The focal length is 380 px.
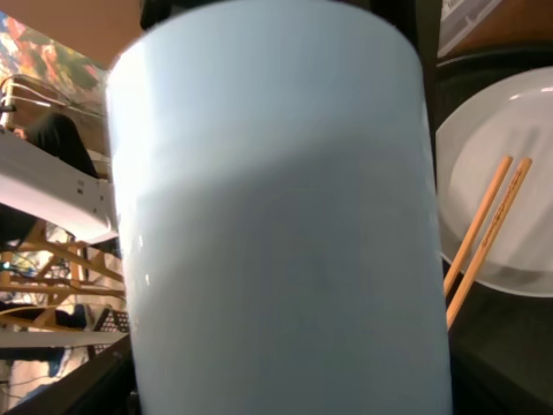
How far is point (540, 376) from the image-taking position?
0.270 m

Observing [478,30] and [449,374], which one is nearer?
[449,374]

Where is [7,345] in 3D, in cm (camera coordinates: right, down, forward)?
(-94.6, 48.5, 132.2)

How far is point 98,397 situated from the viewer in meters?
0.064

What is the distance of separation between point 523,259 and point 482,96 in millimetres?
148

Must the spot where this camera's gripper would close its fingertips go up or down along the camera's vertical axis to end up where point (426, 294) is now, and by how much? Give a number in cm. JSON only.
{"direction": "up", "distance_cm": 1.9}

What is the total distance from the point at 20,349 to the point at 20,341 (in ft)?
0.248

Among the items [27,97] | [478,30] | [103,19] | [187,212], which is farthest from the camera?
[27,97]

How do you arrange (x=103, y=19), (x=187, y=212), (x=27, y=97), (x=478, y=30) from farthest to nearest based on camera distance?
1. (x=27, y=97)
2. (x=103, y=19)
3. (x=478, y=30)
4. (x=187, y=212)

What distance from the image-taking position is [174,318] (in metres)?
0.061

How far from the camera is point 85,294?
2.102m

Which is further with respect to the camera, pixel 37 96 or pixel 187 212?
pixel 37 96

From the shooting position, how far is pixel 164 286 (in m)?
0.063

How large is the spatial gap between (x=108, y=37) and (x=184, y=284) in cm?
92.1

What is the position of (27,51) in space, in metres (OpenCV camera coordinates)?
(-1.379, -0.864, 2.072)

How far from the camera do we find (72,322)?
6.923 feet

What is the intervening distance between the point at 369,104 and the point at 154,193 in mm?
39

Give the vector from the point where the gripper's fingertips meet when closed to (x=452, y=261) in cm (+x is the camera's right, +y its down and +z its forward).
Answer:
(14.8, 1.1, 21.9)

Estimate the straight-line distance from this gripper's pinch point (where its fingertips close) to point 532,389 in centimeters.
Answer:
27.7

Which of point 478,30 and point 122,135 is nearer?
point 122,135

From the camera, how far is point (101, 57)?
2.771 ft

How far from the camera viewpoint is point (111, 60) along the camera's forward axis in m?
0.860

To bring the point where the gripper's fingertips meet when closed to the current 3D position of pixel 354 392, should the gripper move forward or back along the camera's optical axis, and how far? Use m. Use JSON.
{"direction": "back", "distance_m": 0.038}

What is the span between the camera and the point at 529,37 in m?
0.340

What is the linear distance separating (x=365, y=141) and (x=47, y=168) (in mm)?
396

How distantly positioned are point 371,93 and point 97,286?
2.324 m

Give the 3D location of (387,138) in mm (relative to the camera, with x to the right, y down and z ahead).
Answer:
(19, -12, 64)
